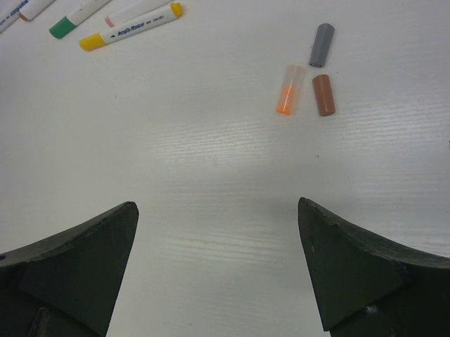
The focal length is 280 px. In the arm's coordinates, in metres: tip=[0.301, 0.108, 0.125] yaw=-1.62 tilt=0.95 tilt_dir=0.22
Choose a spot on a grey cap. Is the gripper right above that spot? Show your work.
Grey cap: pixel (325, 31)
Where the gripper would land: (260, 195)
Offset right in the image ≈ 0.057 m
Offset up in the image ≈ 0.127 m
Image right, in the arm's axes = (cos(yaw), sin(yaw)) = (cos(-1.62), sin(-1.62)) = (-0.049, -0.999)
Image up, in the arm's axes = (-sin(yaw), cos(yaw)) = (0.999, -0.049)
Move = offset right * image right + offset up * image up = 0.057 * (-0.049, -0.999) + 0.127 * (0.999, -0.049) = (0.124, -0.063) m
New position = tip + move = (0.301, 0.108) + (0.124, -0.063) = (0.425, 0.045) m
Length of the move = sqrt(0.124^2 + (-0.063)^2) = 0.139 m
Lined up (within 0.02 m)? 0.139 >= 0.02, so no
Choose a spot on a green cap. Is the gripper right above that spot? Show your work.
Green cap: pixel (65, 26)
Where the gripper would land: (260, 195)
Offset right in the image ≈ -0.211 m
Offset up in the image ≈ 0.185 m
Image right, in the arm's axes = (cos(yaw), sin(yaw)) = (cos(-1.62), sin(-1.62)) = (-0.049, -0.999)
Image up, in the arm's axes = (-sin(yaw), cos(yaw)) = (0.999, -0.049)
Move = offset right * image right + offset up * image up = -0.211 * (-0.049, -0.999) + 0.185 * (0.999, -0.049) = (0.195, 0.202) m
New position = tip + move = (0.301, 0.108) + (0.195, 0.202) = (0.496, 0.310) m
Length of the move = sqrt(0.195^2 + 0.202^2) = 0.281 m
Lined up (within 0.02 m)? 0.281 >= 0.02, so no
